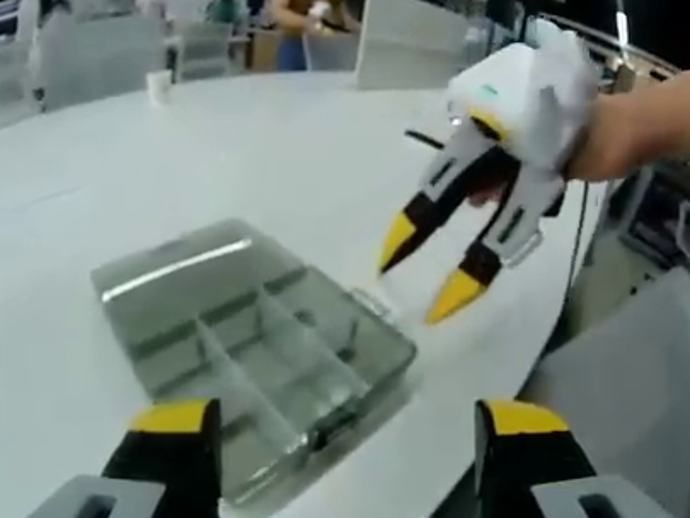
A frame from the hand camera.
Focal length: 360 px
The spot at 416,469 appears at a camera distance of 21.4cm.
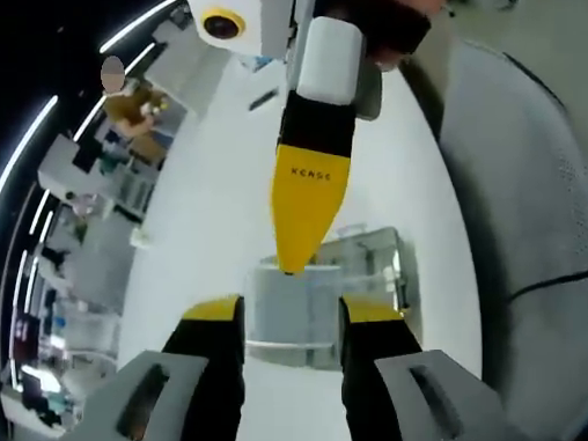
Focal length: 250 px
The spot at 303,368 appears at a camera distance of 30.7cm.
